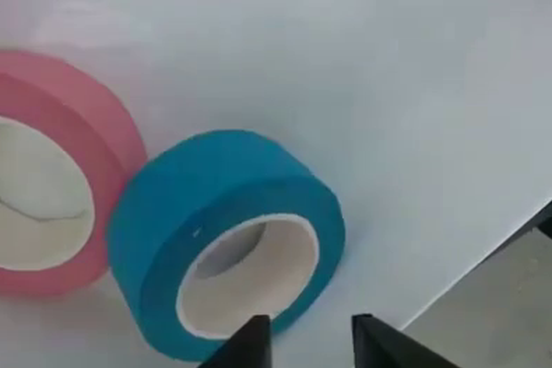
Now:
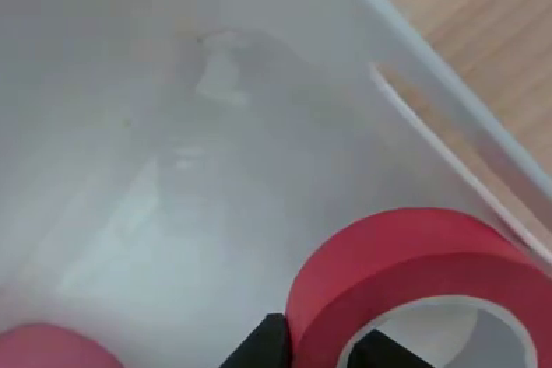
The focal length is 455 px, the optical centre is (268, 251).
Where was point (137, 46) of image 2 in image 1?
out of view
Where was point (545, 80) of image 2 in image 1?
out of view
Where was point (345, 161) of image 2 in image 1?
out of view
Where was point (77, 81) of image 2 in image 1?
out of view
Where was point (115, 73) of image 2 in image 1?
out of view
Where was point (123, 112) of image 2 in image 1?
out of view
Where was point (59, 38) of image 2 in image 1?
out of view
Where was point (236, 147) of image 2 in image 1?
out of view
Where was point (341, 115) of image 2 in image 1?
out of view
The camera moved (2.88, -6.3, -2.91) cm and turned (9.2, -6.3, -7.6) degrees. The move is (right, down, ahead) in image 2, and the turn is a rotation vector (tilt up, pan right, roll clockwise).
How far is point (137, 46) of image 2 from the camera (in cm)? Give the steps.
Match in image 1: out of view, so can't triangulate
Depth by eye: about 12.9 cm
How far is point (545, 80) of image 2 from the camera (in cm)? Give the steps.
Match in image 1: out of view, so can't triangulate
Depth by eye: about 12.4 cm
